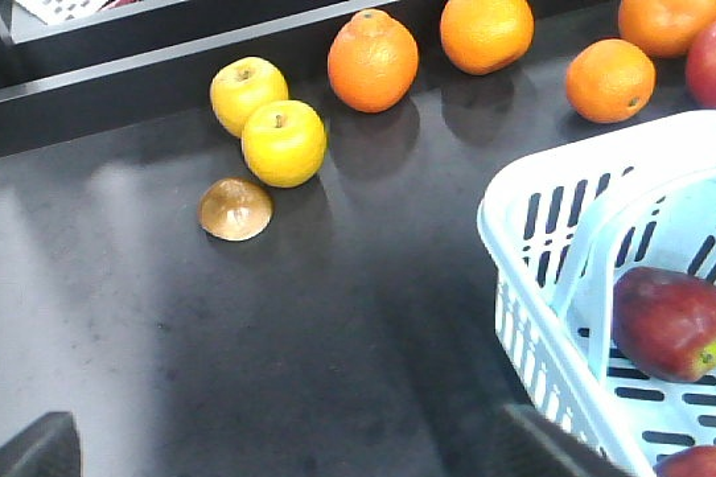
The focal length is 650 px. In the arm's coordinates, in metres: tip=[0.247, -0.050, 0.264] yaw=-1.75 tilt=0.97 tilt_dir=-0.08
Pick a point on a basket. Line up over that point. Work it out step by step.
Basket: pixel (556, 238)
Spot straight below the gripper: below the image
Error right in the image ≈ 0.160 m
Error up in the image ≈ 0.249 m
Image right, in the arm's axes = (cos(yaw), sin(yaw)) = (cos(-1.75), sin(-1.75)) = (-0.178, -0.984)
Image up, in the arm's axes = (-sin(yaw), cos(yaw)) = (0.984, -0.178)
Move = error right * image right + error up * image up = 0.160 * (-0.178, -0.984) + 0.249 * (0.984, -0.178) = (0.217, -0.202) m
New position = tip + move = (0.247, -0.050) + (0.217, -0.202) = (0.464, -0.252) m
Distance to move = sqrt(0.217^2 + (-0.202)^2) = 0.296 m
Lined up already (within 0.02 m)? 0.296 >= 0.02, so no
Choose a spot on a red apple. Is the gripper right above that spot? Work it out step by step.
Red apple: pixel (691, 475)
Spot straight below the gripper: below the image
Error right in the image ≈ 0.197 m
Error up in the image ≈ 0.077 m
Image right, in the arm's axes = (cos(yaw), sin(yaw)) = (cos(-1.75), sin(-1.75)) = (-0.178, -0.984)
Image up, in the arm's axes = (-sin(yaw), cos(yaw)) = (0.984, -0.178)
Move = error right * image right + error up * image up = 0.197 * (-0.178, -0.984) + 0.077 * (0.984, -0.178) = (0.041, -0.208) m
New position = tip + move = (0.247, -0.050) + (0.041, -0.208) = (0.288, -0.258) m
Distance to move = sqrt(0.041^2 + (-0.208)^2) = 0.212 m
Lined up (within 0.02 m)? 0.212 >= 0.02, so no
